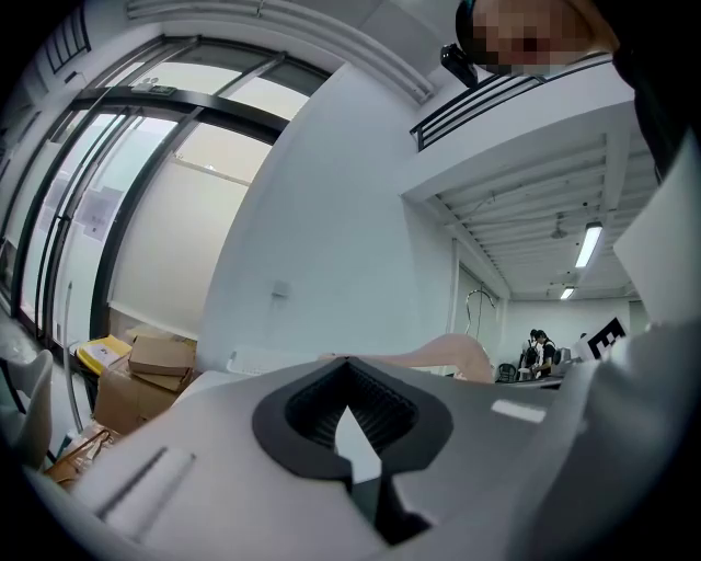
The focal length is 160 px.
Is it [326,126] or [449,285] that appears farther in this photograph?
[449,285]

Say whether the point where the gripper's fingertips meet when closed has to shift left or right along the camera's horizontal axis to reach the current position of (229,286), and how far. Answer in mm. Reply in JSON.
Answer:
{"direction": "left", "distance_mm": 628}

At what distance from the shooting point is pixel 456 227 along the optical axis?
6.442ft

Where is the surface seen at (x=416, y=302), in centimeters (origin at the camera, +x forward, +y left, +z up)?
(150.6, -65.1, -24.1)

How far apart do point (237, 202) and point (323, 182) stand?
69.3 cm

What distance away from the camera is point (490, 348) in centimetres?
344.4

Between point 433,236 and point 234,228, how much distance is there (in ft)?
6.329

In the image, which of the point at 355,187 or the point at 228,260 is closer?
the point at 228,260

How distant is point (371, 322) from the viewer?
120.5 centimetres

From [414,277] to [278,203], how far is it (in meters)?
1.300

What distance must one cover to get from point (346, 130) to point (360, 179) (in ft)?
1.922

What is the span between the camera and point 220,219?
100.7 centimetres

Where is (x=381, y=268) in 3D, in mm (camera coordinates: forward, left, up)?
(1305, -264, 71)

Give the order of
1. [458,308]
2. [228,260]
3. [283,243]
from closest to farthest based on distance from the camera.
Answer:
[228,260], [283,243], [458,308]

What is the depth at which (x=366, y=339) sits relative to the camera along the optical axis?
3.833 ft

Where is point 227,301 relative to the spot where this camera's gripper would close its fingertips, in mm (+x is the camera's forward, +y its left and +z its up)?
(631, 636, -72)

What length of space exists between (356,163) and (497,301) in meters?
5.339

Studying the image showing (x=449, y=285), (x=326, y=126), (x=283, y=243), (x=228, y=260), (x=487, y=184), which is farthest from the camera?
(x=449, y=285)

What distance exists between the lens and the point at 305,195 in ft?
3.366

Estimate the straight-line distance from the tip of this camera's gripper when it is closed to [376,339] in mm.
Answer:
1196

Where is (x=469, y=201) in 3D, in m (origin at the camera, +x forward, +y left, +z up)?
(1.698, -1.513, 0.965)

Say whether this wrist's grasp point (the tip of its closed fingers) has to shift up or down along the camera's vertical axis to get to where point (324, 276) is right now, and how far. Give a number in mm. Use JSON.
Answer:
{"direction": "up", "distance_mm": 61}

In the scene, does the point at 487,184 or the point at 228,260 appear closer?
the point at 228,260

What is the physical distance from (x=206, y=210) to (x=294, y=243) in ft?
2.561

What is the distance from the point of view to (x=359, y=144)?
4.418ft

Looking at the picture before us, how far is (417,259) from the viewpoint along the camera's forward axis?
157.4 cm

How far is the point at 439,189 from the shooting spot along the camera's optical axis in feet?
4.672
